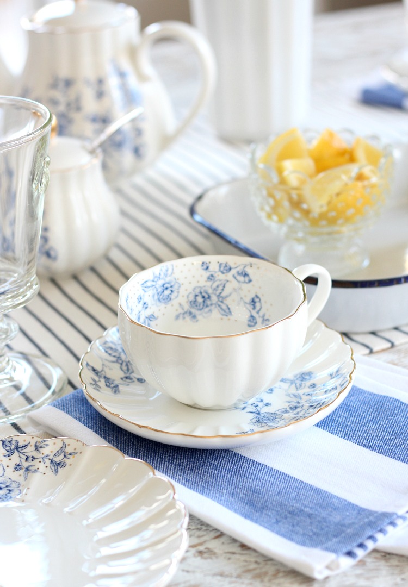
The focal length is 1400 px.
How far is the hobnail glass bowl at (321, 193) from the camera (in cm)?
107.6
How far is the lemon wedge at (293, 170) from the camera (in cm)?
107.1
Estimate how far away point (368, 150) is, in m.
1.087
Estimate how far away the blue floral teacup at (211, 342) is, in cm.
93.6
